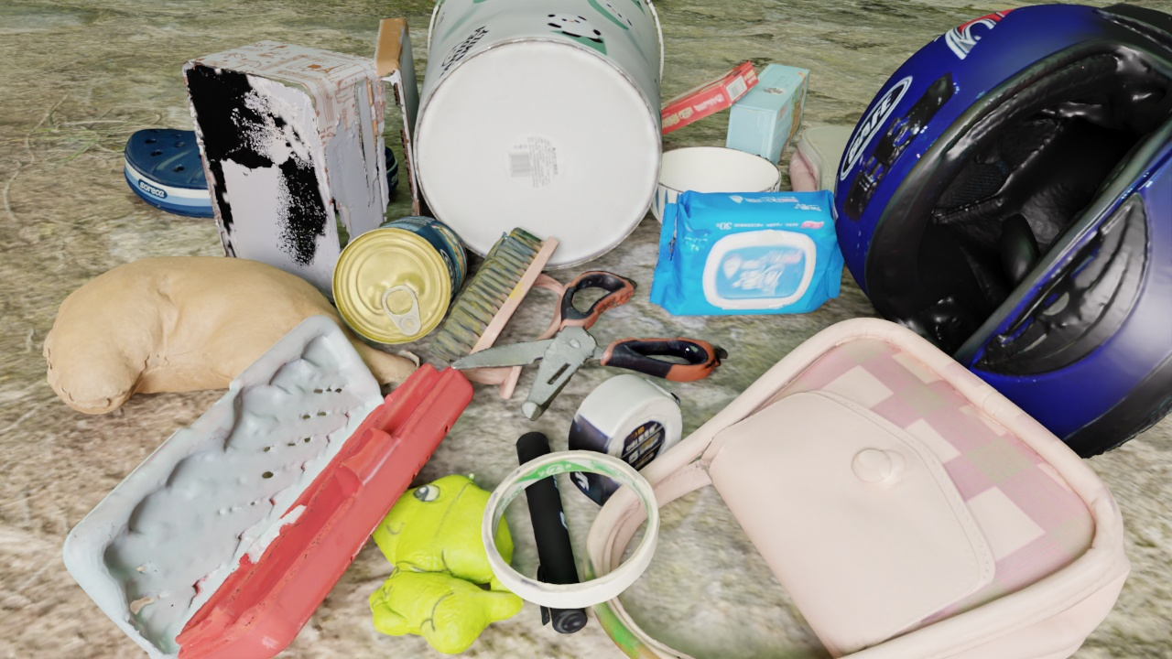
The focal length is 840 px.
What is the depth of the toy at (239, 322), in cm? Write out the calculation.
Edges: (54, 392), (410, 359)
True span ≈ 23.6 cm
Apparent span = √((410 - 54)² + (392 - 359)²) = 358 px
Distance from the camera = focal length · true span / apparent span = 840 · 23.6 / 358 = 55.4 cm
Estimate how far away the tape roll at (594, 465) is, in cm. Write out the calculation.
Edges: (481, 529), (659, 529)
True span ≈ 8.6 cm
Apparent span = 659 - 481 = 178 px
Distance from the camera = focal length · true span / apparent span = 840 · 8.6 / 178 = 40.6 cm
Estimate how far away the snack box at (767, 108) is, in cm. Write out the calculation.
Edges: (783, 65), (751, 154)
True span ≈ 10.4 cm
Apparent span = √((783 - 751)² + (154 - 65)²) = 95 px
Distance from the camera = focal length · true span / apparent span = 840 · 10.4 / 95 = 92.0 cm
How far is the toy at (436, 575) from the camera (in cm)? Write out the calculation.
Edges: (448, 475), (447, 654)
True span ≈ 9.0 cm
Apparent span = √((448 - 447)² + (654 - 475)²) = 179 px
Distance from the camera = focal length · true span / apparent span = 840 · 9.0 / 179 = 42.2 cm
